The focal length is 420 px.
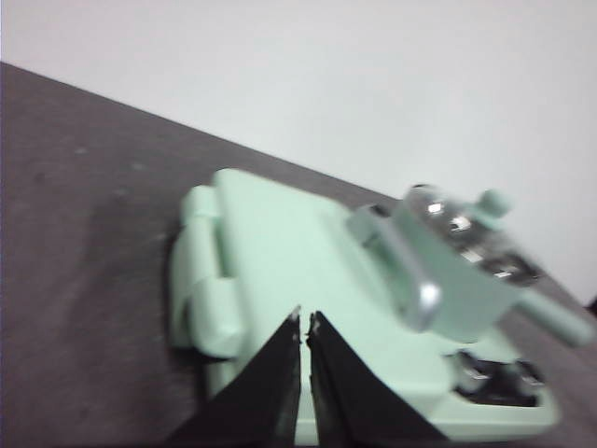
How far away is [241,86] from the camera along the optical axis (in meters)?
0.70

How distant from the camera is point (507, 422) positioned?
1.155 feet

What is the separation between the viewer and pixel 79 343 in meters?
0.29

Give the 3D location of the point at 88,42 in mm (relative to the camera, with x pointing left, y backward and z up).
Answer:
(305, -598, 256)

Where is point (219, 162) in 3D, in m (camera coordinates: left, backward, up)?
(0.131, -0.649, 0.094)

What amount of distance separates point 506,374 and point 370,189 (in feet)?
1.81

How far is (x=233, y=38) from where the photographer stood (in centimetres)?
65.2

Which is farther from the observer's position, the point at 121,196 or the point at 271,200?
the point at 121,196

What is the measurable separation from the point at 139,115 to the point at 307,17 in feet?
0.99

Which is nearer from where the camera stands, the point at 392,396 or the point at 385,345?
the point at 392,396

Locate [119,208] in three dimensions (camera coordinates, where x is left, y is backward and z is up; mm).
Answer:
(190, -436, 16)

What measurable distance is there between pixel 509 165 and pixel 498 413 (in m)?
0.76

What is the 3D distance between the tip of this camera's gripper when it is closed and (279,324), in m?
0.15

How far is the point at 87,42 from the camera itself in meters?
0.60

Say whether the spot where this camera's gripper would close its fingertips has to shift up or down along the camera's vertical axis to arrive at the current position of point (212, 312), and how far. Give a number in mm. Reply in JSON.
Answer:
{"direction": "down", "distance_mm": 26}

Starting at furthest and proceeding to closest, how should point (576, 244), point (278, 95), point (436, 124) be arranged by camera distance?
1. point (576, 244)
2. point (436, 124)
3. point (278, 95)

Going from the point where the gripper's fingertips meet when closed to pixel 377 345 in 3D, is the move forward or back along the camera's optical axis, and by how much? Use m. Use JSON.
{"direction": "forward", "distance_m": 0.171}

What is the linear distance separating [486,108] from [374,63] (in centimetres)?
28.1

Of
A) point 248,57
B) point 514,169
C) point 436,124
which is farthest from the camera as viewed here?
point 514,169

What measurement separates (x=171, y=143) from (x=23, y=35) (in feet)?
0.77

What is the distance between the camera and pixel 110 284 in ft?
1.14

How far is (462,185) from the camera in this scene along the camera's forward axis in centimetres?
97.8

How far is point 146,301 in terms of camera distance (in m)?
0.35

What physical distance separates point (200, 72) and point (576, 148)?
0.88 meters

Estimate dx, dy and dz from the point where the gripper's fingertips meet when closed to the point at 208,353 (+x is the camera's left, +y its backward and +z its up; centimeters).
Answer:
(6.1, -13.9, -5.0)

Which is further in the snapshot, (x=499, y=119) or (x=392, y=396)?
(x=499, y=119)

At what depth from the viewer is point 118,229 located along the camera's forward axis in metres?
0.41
